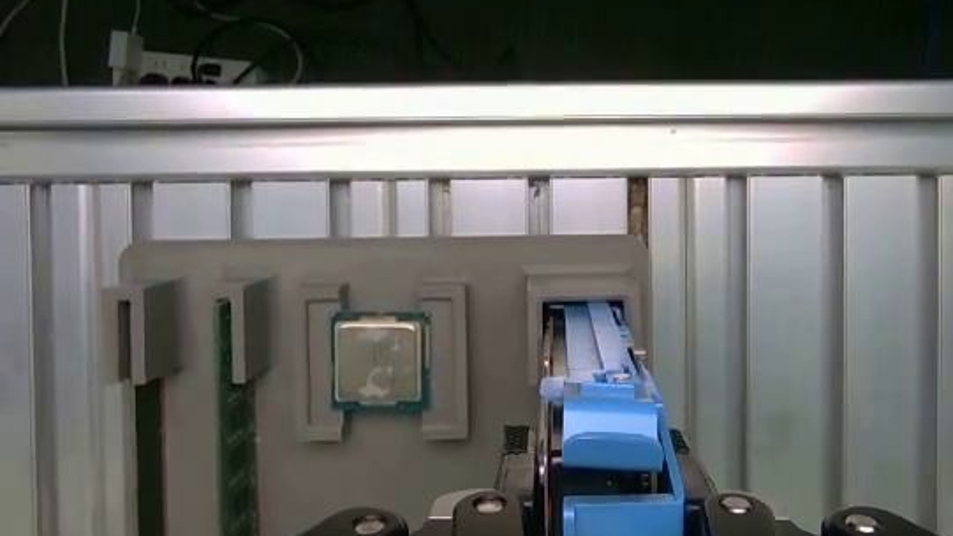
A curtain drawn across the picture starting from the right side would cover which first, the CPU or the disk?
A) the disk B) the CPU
A
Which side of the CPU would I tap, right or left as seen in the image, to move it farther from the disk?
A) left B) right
B
